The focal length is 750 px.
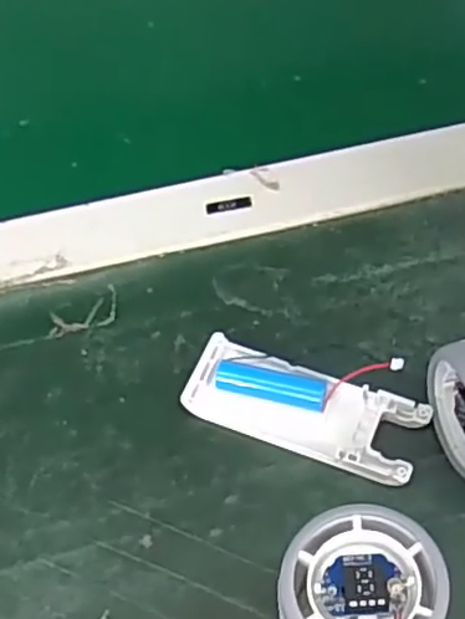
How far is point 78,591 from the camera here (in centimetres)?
30.2

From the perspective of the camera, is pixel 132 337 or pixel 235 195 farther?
pixel 235 195

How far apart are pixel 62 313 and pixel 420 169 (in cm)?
20.1

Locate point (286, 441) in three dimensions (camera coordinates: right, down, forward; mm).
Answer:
(24, 58, 330)

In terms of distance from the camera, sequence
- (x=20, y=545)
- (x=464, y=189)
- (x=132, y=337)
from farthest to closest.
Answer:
(x=464, y=189), (x=132, y=337), (x=20, y=545)

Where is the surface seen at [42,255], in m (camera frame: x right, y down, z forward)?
(-0.094, -0.025, 0.397)

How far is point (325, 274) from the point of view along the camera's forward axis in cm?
38.2

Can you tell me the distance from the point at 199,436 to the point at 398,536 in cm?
11.2

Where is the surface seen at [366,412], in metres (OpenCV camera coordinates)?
(0.060, 0.046, 0.335)

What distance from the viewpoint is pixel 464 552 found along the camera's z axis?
0.30 m

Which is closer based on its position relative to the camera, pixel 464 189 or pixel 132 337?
pixel 132 337

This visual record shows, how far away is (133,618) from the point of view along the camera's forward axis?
0.29 m

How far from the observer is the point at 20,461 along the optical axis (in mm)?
336

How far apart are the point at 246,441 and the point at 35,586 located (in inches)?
4.23

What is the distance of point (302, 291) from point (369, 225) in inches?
2.06

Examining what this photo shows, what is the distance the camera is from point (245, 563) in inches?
11.97

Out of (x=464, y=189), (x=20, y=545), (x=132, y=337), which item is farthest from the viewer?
(x=464, y=189)

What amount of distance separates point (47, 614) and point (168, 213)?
0.21 metres

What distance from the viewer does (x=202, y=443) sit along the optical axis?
335 millimetres

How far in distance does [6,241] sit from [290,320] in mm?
148

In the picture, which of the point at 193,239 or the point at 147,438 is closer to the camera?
the point at 147,438

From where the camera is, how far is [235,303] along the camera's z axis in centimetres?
37.6

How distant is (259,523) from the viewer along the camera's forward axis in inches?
12.38
